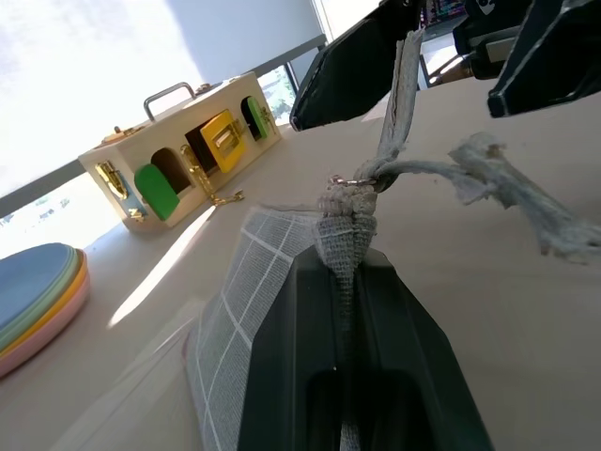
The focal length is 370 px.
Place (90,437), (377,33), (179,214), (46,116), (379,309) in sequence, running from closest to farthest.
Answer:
(379,309) < (377,33) < (90,437) < (179,214) < (46,116)

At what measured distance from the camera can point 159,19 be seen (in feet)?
3.037

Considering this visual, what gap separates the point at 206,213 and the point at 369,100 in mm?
427

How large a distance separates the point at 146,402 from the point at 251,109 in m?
0.533

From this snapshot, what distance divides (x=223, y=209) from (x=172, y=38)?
66.3 cm

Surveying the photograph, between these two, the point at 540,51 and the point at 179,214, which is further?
the point at 179,214

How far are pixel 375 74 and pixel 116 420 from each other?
0.920ft

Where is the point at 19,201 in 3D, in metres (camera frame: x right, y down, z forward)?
(-0.547, -0.051, 0.710)

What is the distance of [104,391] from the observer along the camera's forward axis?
29.5 centimetres

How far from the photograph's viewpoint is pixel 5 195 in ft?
2.285

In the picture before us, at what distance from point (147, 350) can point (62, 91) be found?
2.330 feet

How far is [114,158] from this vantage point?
529mm

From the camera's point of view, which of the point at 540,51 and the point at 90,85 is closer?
the point at 540,51

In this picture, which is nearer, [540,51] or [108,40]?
[540,51]

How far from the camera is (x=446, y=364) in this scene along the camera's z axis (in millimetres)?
61

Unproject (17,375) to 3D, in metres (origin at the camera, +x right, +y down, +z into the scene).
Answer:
(-0.286, 0.149, 0.369)

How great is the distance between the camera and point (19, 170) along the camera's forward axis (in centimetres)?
72.1

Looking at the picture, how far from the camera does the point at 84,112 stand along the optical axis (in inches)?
31.81

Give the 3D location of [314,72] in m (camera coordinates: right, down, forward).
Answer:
(0.005, -0.062, 0.148)

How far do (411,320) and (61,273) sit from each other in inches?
17.27

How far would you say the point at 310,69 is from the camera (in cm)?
15.4

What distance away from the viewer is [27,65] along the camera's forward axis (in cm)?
72.8

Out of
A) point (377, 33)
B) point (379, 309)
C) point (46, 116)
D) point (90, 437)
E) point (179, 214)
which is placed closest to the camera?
point (379, 309)
